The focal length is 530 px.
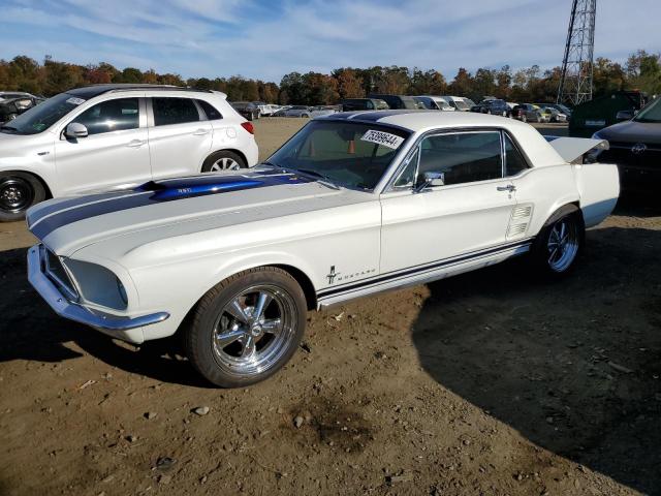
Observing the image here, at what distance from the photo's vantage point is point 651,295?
191 inches

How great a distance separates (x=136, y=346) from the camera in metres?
3.75

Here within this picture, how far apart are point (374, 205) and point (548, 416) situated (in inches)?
66.0

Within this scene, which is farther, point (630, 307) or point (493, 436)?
point (630, 307)

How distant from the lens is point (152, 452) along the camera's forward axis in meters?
2.73

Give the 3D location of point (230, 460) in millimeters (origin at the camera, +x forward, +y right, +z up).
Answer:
(2682, -504, -1072)

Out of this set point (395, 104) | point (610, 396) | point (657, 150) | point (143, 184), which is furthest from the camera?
point (395, 104)

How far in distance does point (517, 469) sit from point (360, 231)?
1652mm

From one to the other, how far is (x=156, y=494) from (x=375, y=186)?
2.31m

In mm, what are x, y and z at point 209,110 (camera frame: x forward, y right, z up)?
(7613, -1741, 1978)

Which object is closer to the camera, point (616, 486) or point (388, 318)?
point (616, 486)

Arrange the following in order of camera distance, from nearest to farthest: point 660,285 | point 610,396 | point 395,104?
point 610,396, point 660,285, point 395,104

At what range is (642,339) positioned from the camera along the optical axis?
4.02 meters

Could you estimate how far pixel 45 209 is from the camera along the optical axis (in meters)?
3.54

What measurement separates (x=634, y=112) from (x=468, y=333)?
25.6 feet

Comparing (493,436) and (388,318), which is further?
(388,318)

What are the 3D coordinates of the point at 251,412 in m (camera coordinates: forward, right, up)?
(3.07, -0.46, -0.95)

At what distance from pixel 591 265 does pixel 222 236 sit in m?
4.28

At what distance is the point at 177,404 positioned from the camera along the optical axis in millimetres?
3111

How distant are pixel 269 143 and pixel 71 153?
429 inches

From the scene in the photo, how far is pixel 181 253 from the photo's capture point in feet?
9.28

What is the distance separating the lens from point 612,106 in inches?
498

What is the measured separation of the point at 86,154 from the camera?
661 centimetres
